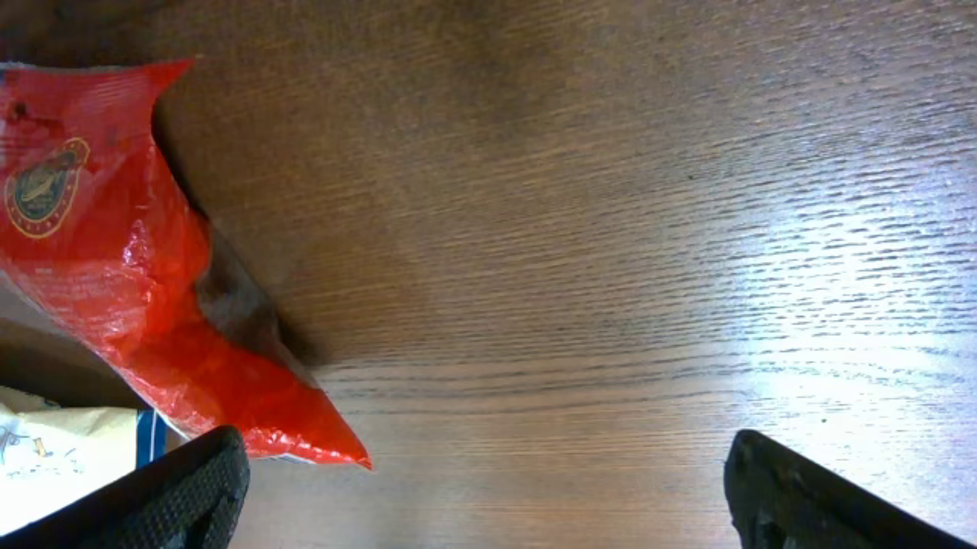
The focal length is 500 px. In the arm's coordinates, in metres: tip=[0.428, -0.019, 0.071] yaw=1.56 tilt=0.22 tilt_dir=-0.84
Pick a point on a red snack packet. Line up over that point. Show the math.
Red snack packet: pixel (107, 243)
Going straight down, the gripper lands at: (524, 250)
Offset right in the image ≈ -0.120 m
Offset up in the image ≈ 0.009 m
Image right, in the arm's axes = (cos(yaw), sin(yaw)) = (cos(1.56), sin(1.56)) = (0.011, 1.000)
Image up, in the arm's axes = (-sin(yaw), cos(yaw)) = (-1.000, 0.011)
Move = offset right × image right + offset up × image up = -0.120 × (0.011, 1.000) + 0.009 × (-1.000, 0.011) = (-0.010, -0.120) m
New position = tip + move = (0.428, -0.019) + (-0.010, -0.120) = (0.418, -0.139) m
Distance to move = √((-0.010)² + (-0.120)²) = 0.120 m
Lined up before moving (within 0.02 m)? 0.120 ≥ 0.02, so no
